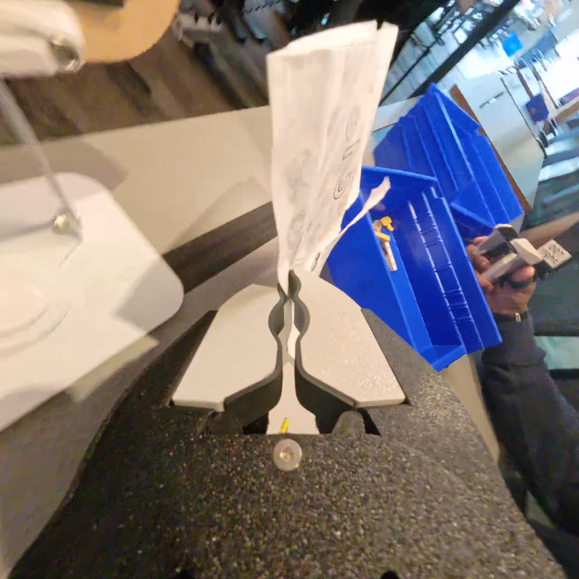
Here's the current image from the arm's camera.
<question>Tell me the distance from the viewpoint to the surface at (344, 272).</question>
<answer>That's 34 centimeters.</answer>
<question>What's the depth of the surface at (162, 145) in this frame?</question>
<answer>Approximately 29 centimeters.</answer>
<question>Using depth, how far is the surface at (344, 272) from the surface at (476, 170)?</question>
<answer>That's roughly 56 centimeters.</answer>
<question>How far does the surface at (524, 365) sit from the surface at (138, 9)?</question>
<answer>Roughly 66 centimeters in a straight line.</answer>
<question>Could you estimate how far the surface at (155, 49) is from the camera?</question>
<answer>The camera is 132 centimeters from the surface at (155, 49).</answer>
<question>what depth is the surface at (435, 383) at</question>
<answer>7 centimeters from the camera.</answer>
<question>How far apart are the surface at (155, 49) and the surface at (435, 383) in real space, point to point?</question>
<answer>They're about 198 centimeters apart.</answer>
